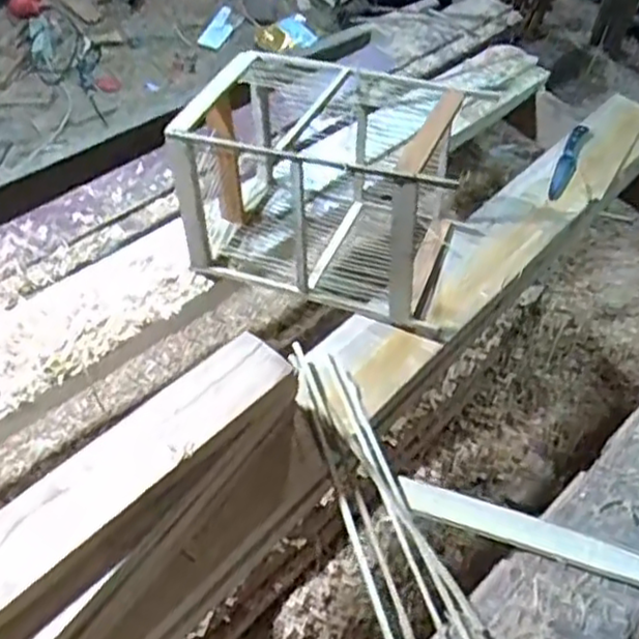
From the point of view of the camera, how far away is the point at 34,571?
60.0 centimetres

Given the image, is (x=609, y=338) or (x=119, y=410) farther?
(x=609, y=338)

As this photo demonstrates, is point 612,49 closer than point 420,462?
No

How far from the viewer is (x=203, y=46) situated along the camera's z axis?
2.31 m

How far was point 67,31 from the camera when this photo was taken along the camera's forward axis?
224.5 centimetres

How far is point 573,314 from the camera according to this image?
1.60m

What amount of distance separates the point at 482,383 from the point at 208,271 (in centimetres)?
61.8

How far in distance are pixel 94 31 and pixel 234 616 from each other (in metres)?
1.86

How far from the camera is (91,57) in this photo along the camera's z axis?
2204 millimetres

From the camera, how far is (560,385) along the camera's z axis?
1490mm

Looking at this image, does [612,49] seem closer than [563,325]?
No

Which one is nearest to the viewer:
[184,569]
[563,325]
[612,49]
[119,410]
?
[184,569]

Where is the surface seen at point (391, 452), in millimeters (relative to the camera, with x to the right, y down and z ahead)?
(111, 203, 1144)

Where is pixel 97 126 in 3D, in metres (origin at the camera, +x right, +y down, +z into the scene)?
(-0.622, -0.542, 2.075)

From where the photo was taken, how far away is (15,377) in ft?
2.93

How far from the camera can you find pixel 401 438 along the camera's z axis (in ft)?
3.79

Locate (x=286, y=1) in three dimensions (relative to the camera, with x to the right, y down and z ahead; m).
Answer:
(-0.111, -1.068, 2.449)

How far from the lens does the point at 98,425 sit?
1357 millimetres

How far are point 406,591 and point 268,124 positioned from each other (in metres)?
0.64

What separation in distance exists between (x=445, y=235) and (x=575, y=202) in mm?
244

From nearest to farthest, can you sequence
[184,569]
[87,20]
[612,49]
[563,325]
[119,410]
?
1. [184,569]
2. [119,410]
3. [563,325]
4. [87,20]
5. [612,49]

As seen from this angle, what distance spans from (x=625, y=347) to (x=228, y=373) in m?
1.17

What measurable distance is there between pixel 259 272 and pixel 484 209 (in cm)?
36.3
